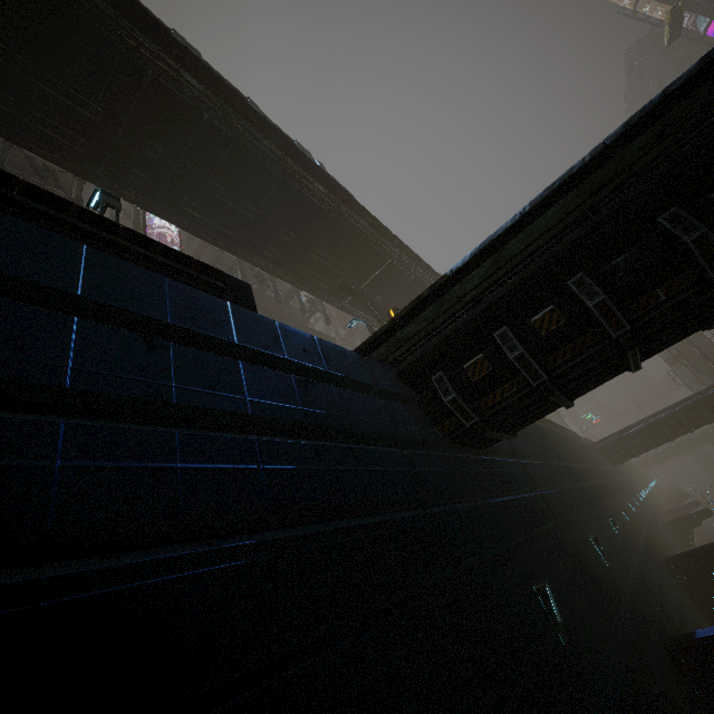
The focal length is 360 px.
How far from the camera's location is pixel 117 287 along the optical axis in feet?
11.0

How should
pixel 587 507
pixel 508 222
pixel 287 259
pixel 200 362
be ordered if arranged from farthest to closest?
pixel 287 259 → pixel 587 507 → pixel 508 222 → pixel 200 362

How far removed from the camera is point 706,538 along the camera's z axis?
45875 millimetres

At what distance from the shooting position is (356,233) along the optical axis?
724 inches

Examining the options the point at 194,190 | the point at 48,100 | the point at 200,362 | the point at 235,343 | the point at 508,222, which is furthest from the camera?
the point at 194,190

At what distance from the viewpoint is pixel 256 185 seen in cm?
1477

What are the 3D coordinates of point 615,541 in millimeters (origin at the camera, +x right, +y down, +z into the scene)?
(9919, 7091, 13711)

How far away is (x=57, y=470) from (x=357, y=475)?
2.87 m

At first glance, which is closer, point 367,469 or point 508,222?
point 367,469

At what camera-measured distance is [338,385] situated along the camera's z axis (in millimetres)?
5484

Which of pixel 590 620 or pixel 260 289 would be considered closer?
pixel 590 620

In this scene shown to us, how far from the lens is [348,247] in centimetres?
1891

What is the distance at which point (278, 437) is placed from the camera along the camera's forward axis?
12.4 feet

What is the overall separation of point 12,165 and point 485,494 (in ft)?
88.2

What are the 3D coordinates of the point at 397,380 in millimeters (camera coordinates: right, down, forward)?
(791, 466, 6938)

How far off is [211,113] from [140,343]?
41.8ft

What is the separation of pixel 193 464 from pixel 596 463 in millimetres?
26492

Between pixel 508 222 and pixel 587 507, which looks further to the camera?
pixel 587 507

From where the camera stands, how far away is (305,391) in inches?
178

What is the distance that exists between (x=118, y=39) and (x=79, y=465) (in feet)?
44.5

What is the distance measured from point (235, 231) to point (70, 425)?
15411mm

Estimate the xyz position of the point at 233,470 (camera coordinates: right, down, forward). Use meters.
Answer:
(-1.06, 0.97, 3.06)

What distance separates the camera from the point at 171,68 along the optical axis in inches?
447
